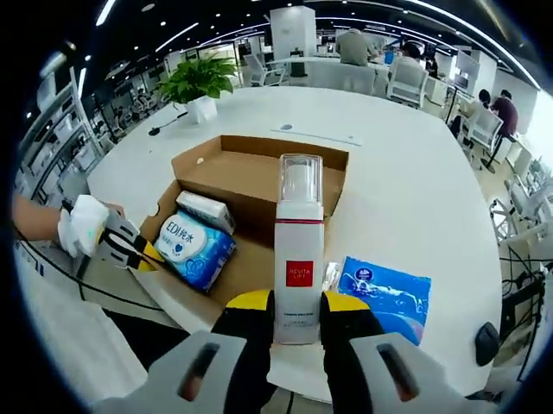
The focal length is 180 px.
Which has the larger distance to the camera, the white round table at 415,198 or the potted plant at 197,82?
[a] the white round table
[b] the potted plant
[b]
Between the open brown cardboard box at 259,172 and the blue packet at 384,289, which is further from where the shot was taken?
[a] the open brown cardboard box
[b] the blue packet
[a]
Estimate the camera's range to the white tabletop at 406,216.
[a] 54.4 cm
[b] 31.8 cm
[c] 93.0 cm
[d] 18.6 cm
[b]
From the camera, how far is the tall white pump bottle at 298,246?
[a] 9.8 cm
[b] 20.0 cm
[a]
Could you estimate how far pixel 237,122 is from the camera?
[a] 24.1 cm
[b] 106.2 cm
[c] 64.8 cm
[d] 39.6 cm
[c]
Roughly how far is the blue packet at 384,289 from the white tabletop at 406,216 in the actual scene?
[a] 5.8 cm
[b] 10.8 cm
[c] 20.1 cm
[c]
Length of the straight line joining the open brown cardboard box at 259,172 and the tall white pump bottle at 298,246?
[a] 180.8 cm
[b] 92.6 cm
[c] 24.3 cm
[d] 47.4 cm
[c]
For this image, determine the depth of pixel 197,149.
[a] 33.9 cm
[b] 58.0 cm
[a]
